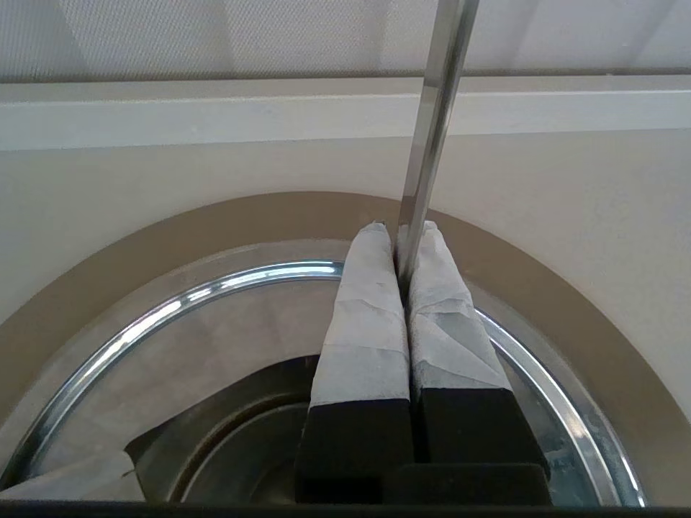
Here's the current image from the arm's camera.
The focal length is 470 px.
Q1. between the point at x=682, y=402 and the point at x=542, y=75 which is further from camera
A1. point at x=542, y=75

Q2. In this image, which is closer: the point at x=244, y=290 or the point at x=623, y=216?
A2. point at x=244, y=290

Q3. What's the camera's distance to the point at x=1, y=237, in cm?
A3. 19.6

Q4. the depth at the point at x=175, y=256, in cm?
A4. 19.4

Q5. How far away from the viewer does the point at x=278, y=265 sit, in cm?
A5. 19.5

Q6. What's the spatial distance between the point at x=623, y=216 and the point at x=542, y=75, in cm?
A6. 9.6

